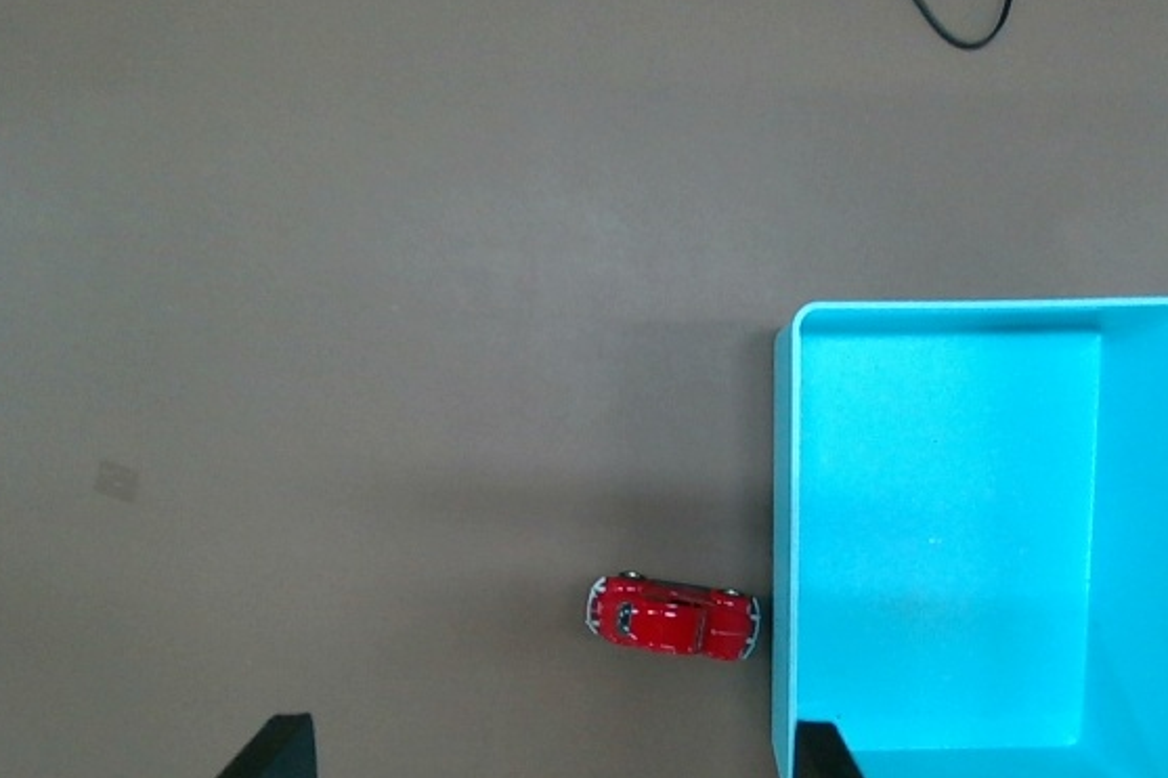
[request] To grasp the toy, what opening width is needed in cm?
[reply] ~4.6 cm
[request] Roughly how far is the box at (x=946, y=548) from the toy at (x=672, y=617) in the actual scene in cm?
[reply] ~19.8 cm
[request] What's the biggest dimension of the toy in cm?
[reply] ~11.7 cm
